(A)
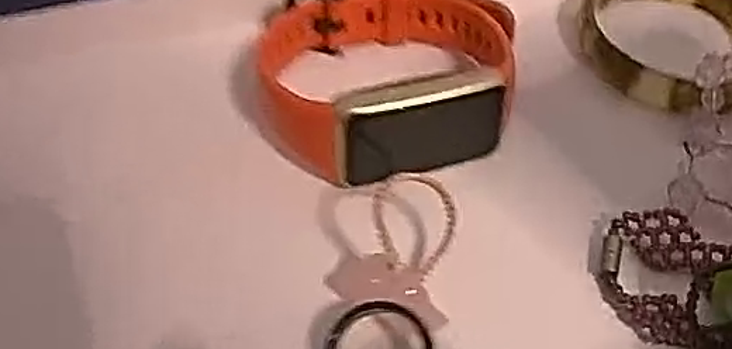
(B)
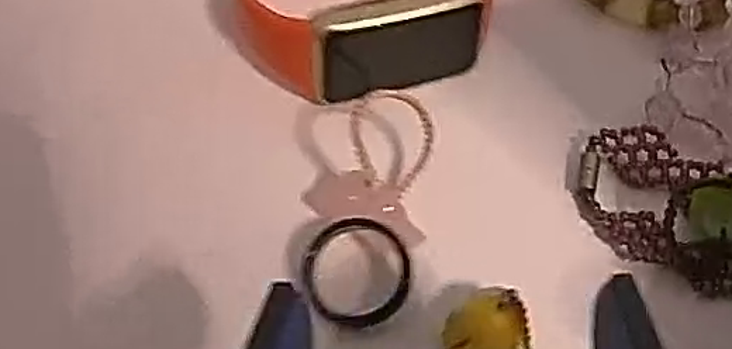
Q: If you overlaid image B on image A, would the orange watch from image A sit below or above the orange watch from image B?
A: below
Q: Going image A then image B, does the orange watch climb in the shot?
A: yes
